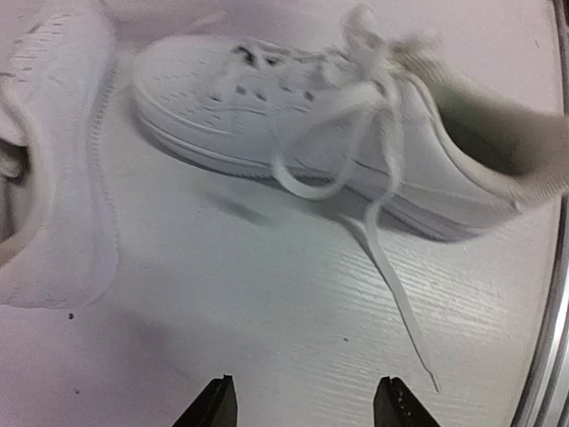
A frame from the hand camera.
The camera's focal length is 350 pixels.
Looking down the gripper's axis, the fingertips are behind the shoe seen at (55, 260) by 6.0 centimeters.
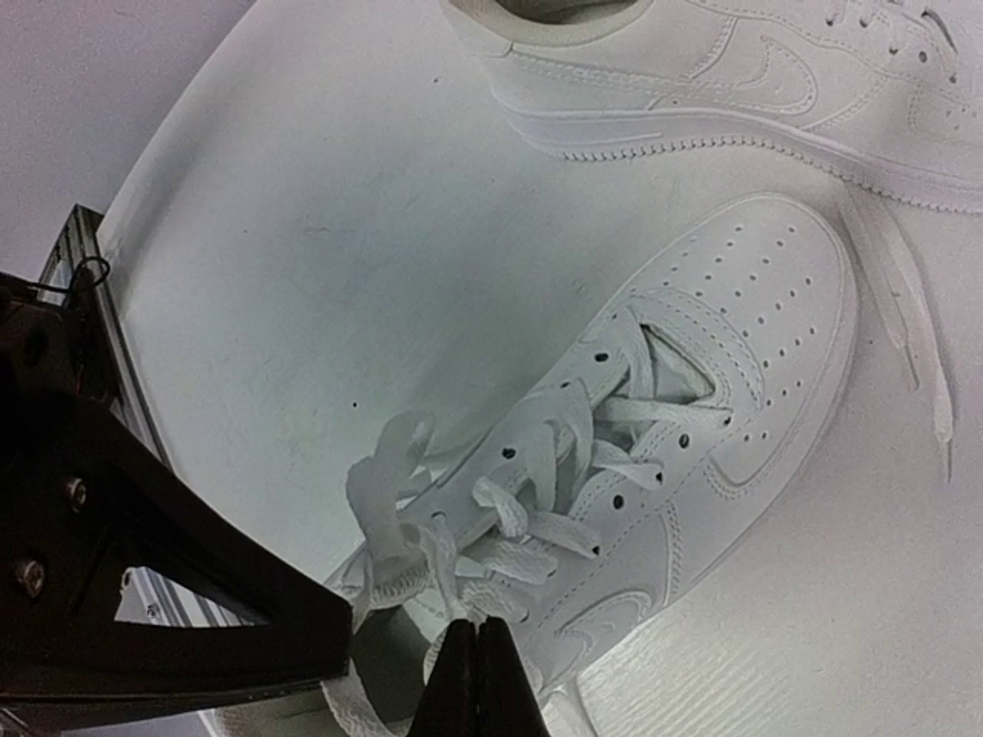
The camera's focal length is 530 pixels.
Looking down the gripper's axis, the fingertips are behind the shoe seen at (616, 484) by 4.7 centimeters.
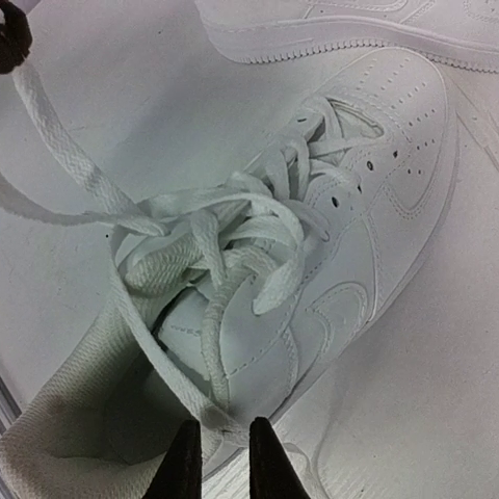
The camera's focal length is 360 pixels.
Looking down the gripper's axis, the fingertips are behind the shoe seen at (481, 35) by 14.4 centimeters.
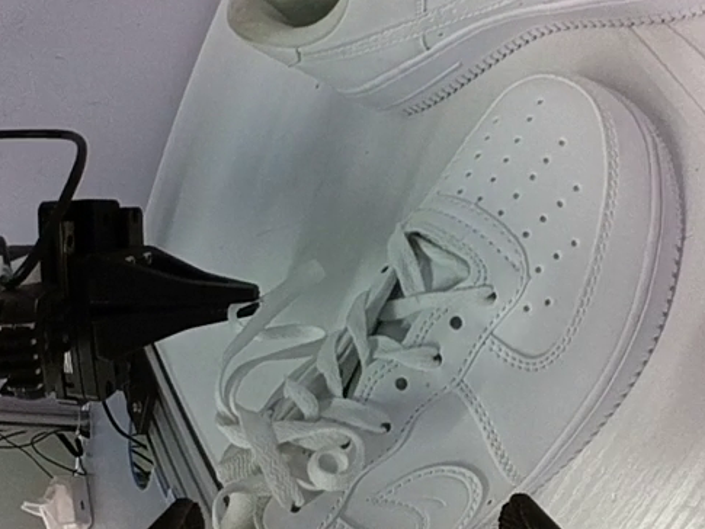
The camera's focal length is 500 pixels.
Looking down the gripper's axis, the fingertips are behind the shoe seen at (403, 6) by 15.3 centimeters.
